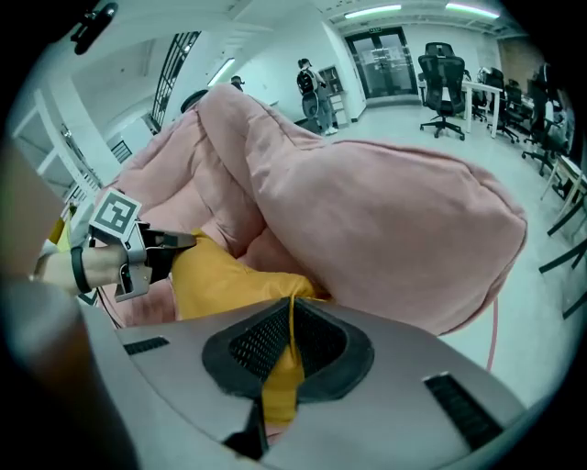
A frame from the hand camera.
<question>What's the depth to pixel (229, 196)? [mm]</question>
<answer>360 mm</answer>
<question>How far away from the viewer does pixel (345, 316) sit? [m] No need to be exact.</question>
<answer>0.07 m</answer>
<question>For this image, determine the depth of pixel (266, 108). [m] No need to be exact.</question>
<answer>0.22 m</answer>
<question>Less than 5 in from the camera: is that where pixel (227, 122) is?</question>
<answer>no</answer>
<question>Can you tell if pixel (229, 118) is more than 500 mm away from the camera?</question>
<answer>no</answer>
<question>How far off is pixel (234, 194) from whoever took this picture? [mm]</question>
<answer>360 mm</answer>
